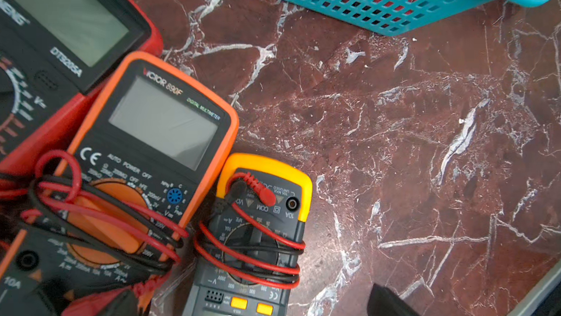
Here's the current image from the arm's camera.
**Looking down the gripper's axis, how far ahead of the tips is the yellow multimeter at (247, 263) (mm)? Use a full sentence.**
The forward distance from the fingertips along the approach axis to the yellow multimeter at (247, 263) is 45 mm.

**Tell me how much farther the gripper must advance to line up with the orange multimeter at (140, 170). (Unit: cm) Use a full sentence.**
Ignoring sideways offset, the orange multimeter at (140, 170) is ahead of the fingertips along the gripper's axis by 6.2 cm.

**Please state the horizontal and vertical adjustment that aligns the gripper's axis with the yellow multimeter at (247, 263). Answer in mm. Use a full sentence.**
The alignment correction needed for the yellow multimeter at (247, 263) in the end effector's frame is 5 mm to the left and 33 mm down.

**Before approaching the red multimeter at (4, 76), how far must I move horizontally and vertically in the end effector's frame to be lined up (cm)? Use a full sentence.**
The alignment correction needed for the red multimeter at (4, 76) in the gripper's own frame is 14.1 cm to the left and 6.6 cm up.

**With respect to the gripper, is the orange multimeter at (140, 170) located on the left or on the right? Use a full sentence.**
For alignment with the orange multimeter at (140, 170), the direction of travel is left.

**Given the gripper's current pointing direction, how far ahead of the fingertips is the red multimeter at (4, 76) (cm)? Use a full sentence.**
Depth-wise, along the approach, the red multimeter at (4, 76) lies in front of the fingers by 7.9 cm.

